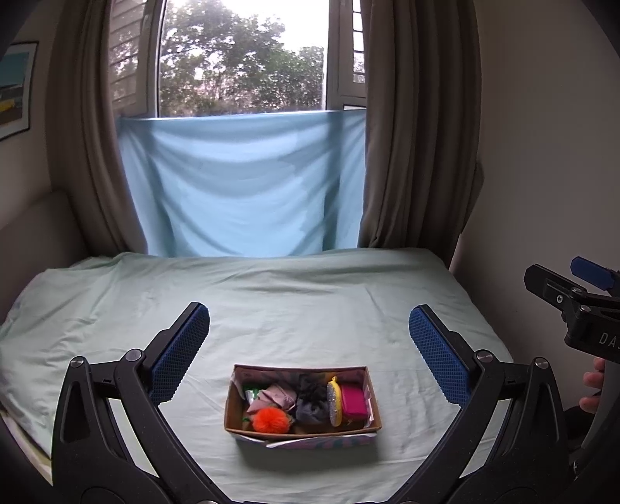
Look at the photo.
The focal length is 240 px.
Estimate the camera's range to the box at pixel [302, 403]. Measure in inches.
17.6 in
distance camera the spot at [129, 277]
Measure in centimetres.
87.7 cm
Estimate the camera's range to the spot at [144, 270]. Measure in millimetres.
927 mm
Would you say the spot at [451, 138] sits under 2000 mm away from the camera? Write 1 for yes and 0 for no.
1
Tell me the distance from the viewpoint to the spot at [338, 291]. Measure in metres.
0.894 m
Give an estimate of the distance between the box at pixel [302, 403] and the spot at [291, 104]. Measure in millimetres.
1099 mm
